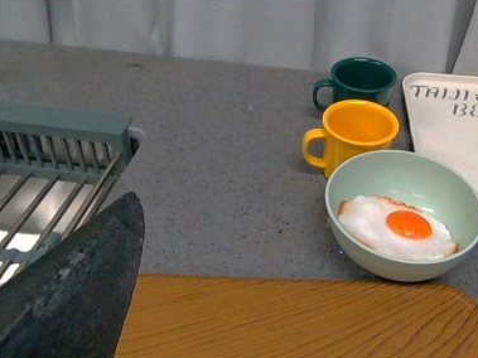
Prompt: Determine how far the end effector tips are from the pale green bowl located at (411, 178).
Response: 39 centimetres.

Prompt: How far does the fried egg located at (386, 225) sit from the gripper fingertips?
Response: 35 centimetres.

Prompt: How much approach distance remains between the fingertips and the wooden board located at (207, 344)?
Response: 15 centimetres.

Prompt: In the photo, does the wooden board located at (207, 344) appear to the left of the hand? Yes or no?
Response: Yes.

